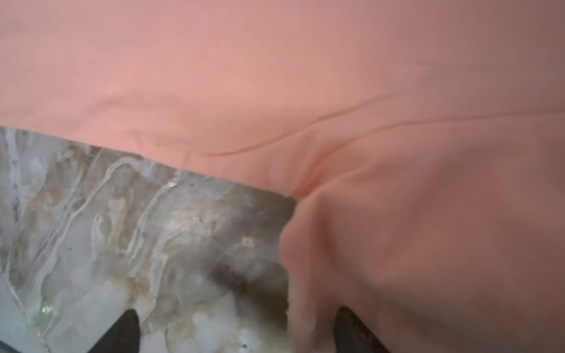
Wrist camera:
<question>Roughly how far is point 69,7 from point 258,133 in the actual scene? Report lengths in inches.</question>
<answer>~4.0 inches</answer>
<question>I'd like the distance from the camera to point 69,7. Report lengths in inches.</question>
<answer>It's roughly 4.1 inches from the lens.</answer>
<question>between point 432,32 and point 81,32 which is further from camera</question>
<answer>Point 81,32, I'd say.</answer>
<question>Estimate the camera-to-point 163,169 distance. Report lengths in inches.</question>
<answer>The depth is 4.3 inches.</answer>
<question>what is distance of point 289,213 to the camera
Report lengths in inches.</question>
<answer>Around 3.9 inches.</answer>
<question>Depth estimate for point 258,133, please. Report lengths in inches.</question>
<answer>Point 258,133 sits about 3.8 inches away.</answer>
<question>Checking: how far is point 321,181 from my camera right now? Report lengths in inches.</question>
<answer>It's about 3.6 inches away.</answer>
